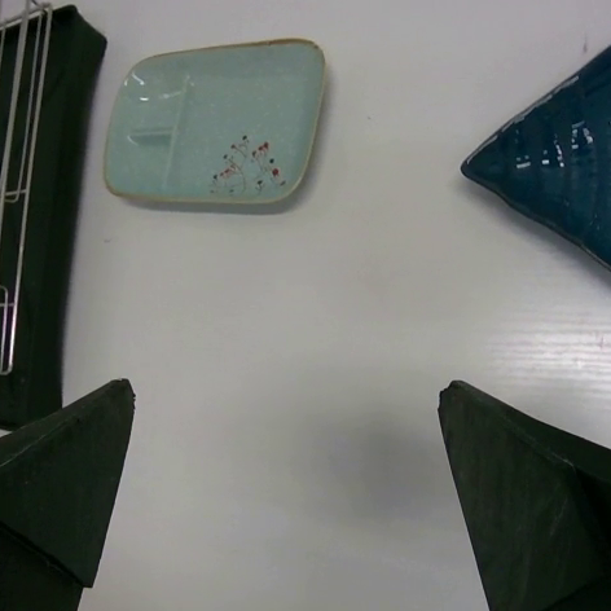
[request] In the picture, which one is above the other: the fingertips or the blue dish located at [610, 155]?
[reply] The blue dish located at [610, 155].
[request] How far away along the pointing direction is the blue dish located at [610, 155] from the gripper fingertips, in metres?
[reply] 0.176 m.
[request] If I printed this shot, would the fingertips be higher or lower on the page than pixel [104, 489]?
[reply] Higher.
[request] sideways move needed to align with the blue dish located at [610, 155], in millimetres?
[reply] Right: 185 mm.
